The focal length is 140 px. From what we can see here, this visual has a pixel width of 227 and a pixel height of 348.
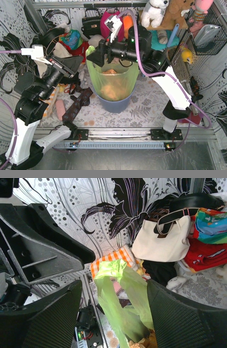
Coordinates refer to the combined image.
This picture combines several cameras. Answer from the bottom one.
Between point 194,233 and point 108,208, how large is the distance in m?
0.40

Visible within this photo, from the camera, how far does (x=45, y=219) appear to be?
164 millimetres

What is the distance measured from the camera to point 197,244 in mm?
615

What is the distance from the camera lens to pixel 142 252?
28.95 inches

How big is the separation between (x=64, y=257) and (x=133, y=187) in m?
0.59

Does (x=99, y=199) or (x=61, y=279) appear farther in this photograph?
(x=61, y=279)

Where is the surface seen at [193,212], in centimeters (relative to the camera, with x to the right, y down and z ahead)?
(34.4, -22.7, 59.0)

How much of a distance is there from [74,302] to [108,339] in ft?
1.88

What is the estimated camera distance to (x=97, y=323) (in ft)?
2.15

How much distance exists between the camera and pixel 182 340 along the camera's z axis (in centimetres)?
7.2

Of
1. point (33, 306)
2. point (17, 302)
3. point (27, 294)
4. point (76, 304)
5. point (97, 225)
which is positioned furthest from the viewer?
point (97, 225)

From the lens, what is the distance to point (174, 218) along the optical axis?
0.61 m

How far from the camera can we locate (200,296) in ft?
1.99

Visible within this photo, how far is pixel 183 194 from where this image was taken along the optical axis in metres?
0.73

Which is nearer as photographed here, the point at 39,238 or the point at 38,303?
the point at 38,303

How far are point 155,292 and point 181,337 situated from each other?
46 mm

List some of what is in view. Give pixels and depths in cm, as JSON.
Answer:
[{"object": "white tote bag", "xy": [163, 241], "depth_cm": 66.7}]

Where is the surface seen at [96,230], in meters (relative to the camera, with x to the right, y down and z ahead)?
(-0.090, -0.177, 0.701)
